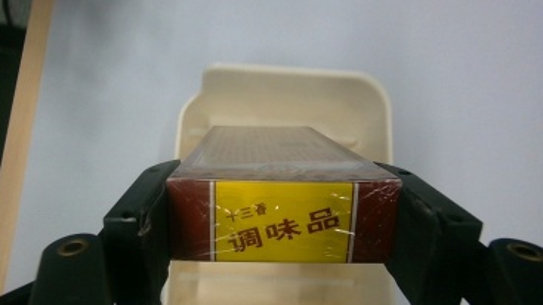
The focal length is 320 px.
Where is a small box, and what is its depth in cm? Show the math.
Location: (280, 197)
Opposite edges: (169, 193), (398, 193)
Span in the image = 398 − 169 = 229 px
Physical span ≈ 5.8 cm
Distance from the camera = focal length × physical span / span in the image = 320 × 5.8 / 229 = 8.1 cm
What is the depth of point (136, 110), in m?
0.296
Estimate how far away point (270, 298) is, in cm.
22.7
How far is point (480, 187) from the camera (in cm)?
30.2
